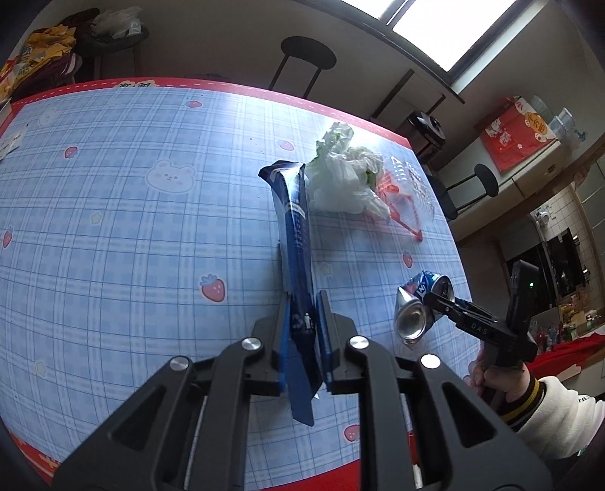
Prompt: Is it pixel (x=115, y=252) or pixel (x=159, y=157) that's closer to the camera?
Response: Pixel (x=115, y=252).

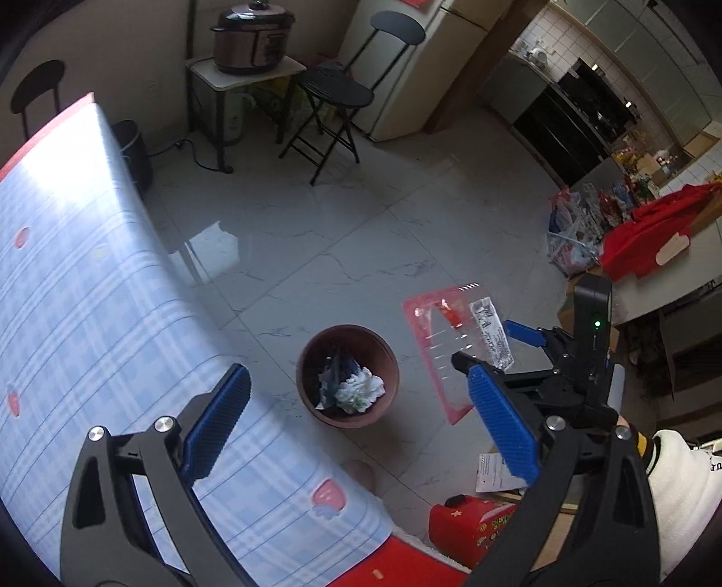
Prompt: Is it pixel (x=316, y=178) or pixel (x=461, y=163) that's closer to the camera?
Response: Pixel (x=316, y=178).

